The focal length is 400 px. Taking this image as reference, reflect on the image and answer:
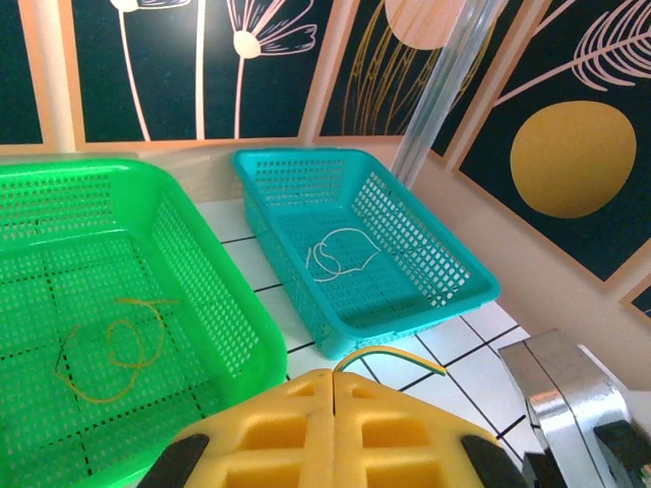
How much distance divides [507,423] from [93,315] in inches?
19.73

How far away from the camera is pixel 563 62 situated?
58.9cm

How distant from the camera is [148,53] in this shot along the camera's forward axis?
0.46m

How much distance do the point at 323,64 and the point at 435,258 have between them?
33.2 cm

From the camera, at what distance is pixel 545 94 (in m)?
0.62

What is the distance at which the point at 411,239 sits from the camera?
2.054 ft

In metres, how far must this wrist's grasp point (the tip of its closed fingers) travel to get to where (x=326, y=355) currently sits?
0.40

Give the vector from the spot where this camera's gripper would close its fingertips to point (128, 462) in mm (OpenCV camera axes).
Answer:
(-131, 110, 172)

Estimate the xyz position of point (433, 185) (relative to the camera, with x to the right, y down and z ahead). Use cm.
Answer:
(22.3, -12.3, 81.5)

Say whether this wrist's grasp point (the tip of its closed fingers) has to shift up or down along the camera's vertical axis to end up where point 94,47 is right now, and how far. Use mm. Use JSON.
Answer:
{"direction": "up", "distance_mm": 248}

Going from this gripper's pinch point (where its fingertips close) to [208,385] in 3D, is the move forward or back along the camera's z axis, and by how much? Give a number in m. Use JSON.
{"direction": "forward", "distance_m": 0.321}

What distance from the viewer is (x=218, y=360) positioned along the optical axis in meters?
0.43

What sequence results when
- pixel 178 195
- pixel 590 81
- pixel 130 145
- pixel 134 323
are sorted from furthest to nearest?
pixel 590 81, pixel 130 145, pixel 178 195, pixel 134 323

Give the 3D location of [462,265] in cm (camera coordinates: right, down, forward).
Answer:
(19.2, 2.7, 55.6)

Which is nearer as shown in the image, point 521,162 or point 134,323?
point 134,323

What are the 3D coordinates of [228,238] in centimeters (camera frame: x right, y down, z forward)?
(-14.1, -1.2, 59.5)

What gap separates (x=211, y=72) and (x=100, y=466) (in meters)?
0.45

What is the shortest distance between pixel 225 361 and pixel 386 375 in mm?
198

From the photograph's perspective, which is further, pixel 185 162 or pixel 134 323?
pixel 185 162

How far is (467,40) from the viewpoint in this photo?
679 millimetres

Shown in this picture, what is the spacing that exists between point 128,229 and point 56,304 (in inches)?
5.36

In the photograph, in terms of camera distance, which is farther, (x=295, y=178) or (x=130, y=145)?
(x=295, y=178)

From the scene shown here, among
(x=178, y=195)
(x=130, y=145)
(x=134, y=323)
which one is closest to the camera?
(x=134, y=323)

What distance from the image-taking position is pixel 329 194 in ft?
2.35

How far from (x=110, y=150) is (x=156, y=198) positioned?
8.5 cm

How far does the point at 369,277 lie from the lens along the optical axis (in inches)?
24.28

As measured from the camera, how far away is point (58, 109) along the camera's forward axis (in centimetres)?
44.7
